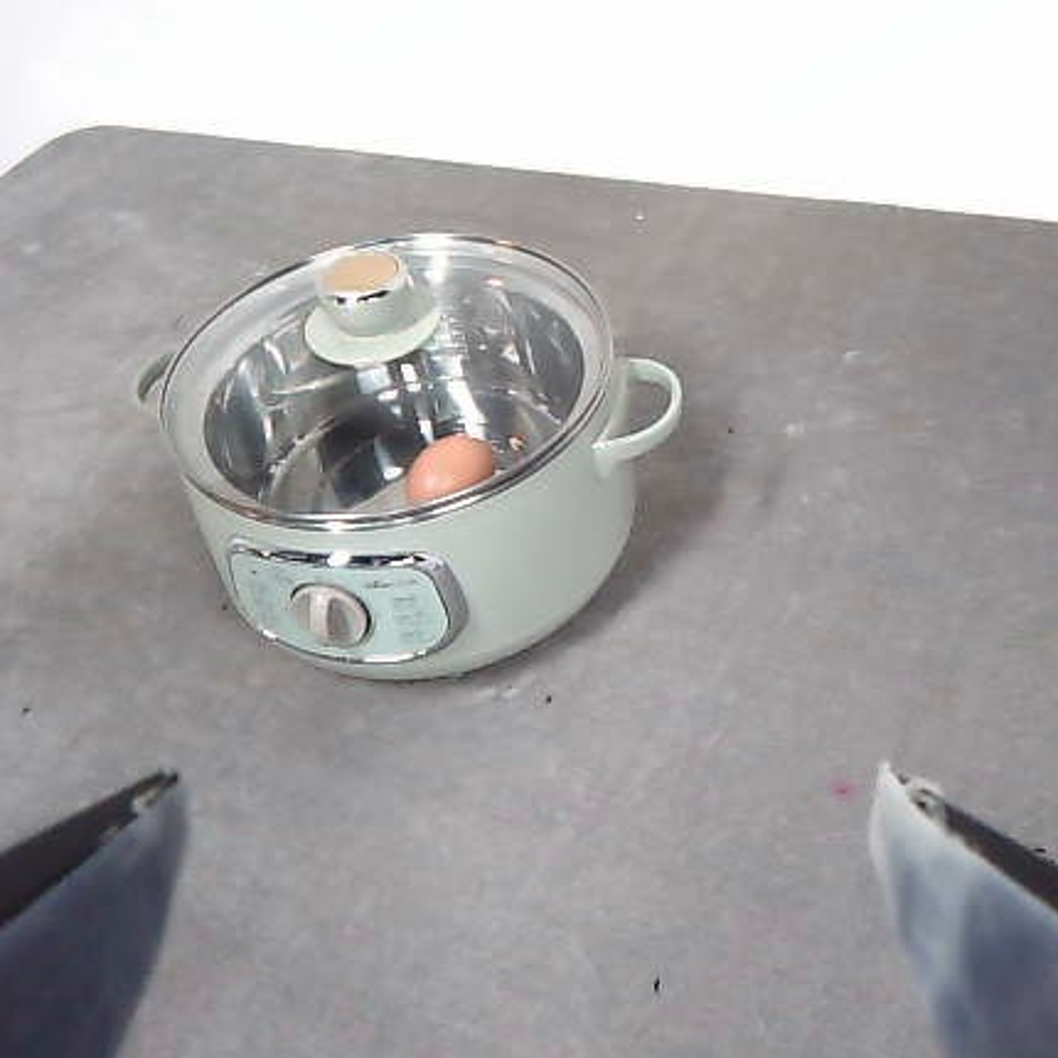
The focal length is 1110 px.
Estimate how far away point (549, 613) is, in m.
0.57
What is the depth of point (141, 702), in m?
0.62
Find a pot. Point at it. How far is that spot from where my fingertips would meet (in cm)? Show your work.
Where the fingertips would meet: at (550, 801), depth ≈ 13.4 cm
Pot: at (399, 532), depth ≈ 50.3 cm
Forward = object depth − fingertip depth = 50.3 − 13.4 = 36.9 cm
Right of the fingertips ≈ -6.9 cm
Down from the fingertips ≈ -5.1 cm
Straight-line distance = √(forward² + right² + down²) = √(36.9² + (-6.9)² + (-5.1)²) = 37.9 cm
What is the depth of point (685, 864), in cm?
51.7
